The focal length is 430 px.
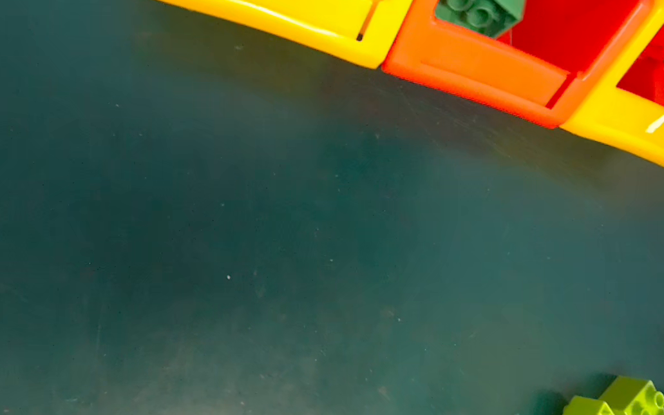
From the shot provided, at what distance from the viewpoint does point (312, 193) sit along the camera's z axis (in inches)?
8.70

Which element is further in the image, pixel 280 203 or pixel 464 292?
pixel 464 292

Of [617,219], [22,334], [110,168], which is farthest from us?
[617,219]

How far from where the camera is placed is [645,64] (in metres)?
0.305

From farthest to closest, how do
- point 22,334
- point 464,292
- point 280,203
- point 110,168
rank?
point 464,292 → point 280,203 → point 110,168 → point 22,334

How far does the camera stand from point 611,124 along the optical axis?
0.268 meters

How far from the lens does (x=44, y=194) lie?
0.167 m

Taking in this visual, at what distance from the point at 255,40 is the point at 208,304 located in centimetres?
12.4

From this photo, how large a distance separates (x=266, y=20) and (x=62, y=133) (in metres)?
0.099

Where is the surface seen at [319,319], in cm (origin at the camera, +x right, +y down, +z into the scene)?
(-0.7, 5.2, 21.4)

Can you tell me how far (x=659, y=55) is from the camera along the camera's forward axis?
0.295 m

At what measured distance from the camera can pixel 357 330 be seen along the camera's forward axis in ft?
0.730

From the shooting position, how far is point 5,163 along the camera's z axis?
162 mm

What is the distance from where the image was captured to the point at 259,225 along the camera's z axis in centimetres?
20.6

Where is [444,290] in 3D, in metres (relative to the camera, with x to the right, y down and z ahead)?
(0.061, 0.044, 0.250)

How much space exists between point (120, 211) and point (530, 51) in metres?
0.252

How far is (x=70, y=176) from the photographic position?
0.564 feet

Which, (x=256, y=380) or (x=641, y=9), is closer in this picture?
(x=256, y=380)

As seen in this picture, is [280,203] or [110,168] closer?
[110,168]

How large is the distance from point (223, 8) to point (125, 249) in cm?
10.6

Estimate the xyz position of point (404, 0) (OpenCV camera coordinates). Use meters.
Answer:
(0.031, -0.086, 0.197)

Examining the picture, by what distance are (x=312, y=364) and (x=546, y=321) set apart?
15.9cm

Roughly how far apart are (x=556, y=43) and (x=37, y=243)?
28.5 cm
